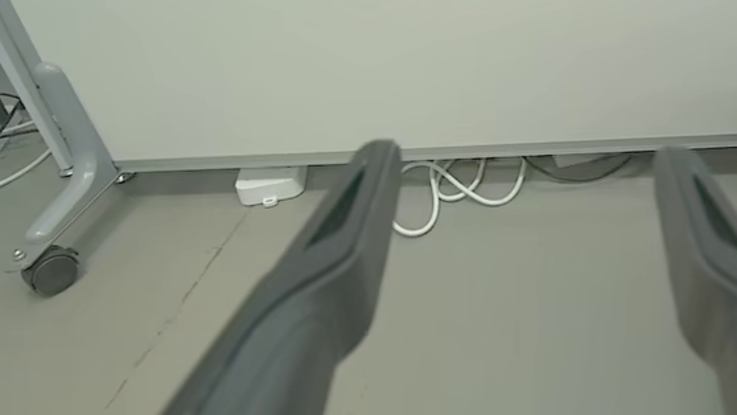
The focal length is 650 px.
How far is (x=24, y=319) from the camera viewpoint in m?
0.944

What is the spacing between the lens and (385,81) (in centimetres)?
82.8

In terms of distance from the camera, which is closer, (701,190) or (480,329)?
(701,190)

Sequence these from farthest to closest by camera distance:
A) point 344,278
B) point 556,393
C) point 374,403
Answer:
point 374,403
point 556,393
point 344,278

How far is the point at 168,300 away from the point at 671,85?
0.679m

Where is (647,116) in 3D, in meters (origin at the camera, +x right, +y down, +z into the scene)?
(0.344, -0.110, 0.751)

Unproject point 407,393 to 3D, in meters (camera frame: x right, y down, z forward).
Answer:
(0.041, 0.187, 0.684)

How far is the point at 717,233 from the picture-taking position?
0.262 ft

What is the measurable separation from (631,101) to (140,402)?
25.35 inches

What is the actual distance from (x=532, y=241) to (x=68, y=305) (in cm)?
59.6

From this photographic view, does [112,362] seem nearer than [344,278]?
No

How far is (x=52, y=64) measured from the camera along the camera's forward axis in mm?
959

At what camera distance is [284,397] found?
2.92 inches

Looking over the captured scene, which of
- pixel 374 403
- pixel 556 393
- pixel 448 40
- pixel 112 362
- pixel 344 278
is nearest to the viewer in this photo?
pixel 344 278

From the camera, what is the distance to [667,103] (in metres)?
0.731

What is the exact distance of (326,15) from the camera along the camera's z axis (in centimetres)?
78.8

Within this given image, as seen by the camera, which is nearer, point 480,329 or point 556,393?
point 556,393

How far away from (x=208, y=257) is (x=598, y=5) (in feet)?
1.992

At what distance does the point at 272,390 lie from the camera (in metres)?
0.073

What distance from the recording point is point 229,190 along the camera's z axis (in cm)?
106.0

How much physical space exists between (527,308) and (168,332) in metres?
0.425

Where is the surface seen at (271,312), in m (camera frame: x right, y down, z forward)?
(-0.010, 0.012, 0.079)

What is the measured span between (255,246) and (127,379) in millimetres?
215
